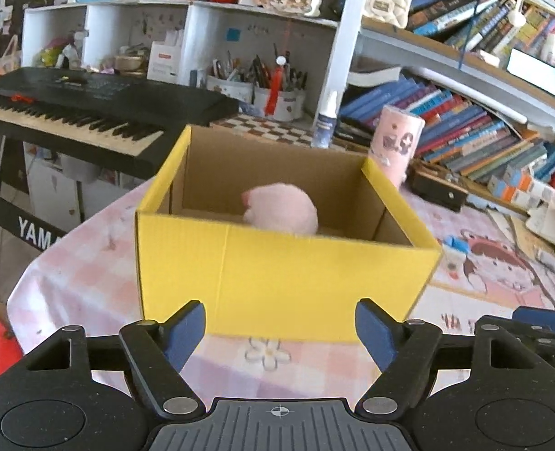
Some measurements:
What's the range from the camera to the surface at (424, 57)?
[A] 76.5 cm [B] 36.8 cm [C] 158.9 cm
A
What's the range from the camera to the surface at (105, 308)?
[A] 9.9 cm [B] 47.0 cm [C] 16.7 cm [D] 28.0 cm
D
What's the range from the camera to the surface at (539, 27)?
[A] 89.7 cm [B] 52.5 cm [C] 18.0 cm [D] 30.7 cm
B
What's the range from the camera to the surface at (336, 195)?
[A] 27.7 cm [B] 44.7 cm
B
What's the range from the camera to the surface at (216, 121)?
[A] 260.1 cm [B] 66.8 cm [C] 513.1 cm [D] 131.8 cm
B
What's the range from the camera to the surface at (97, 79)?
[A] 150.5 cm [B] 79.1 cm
B
